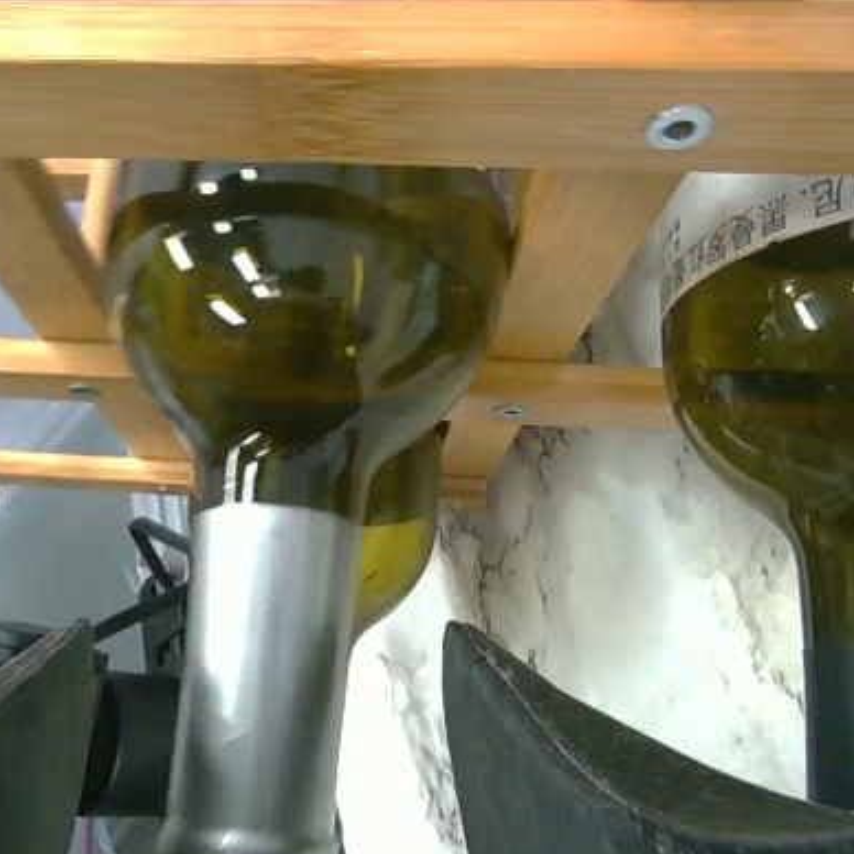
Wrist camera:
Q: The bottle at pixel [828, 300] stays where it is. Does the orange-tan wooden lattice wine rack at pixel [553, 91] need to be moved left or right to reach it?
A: right
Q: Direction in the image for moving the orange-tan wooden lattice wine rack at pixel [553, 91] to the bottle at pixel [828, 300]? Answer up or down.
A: down
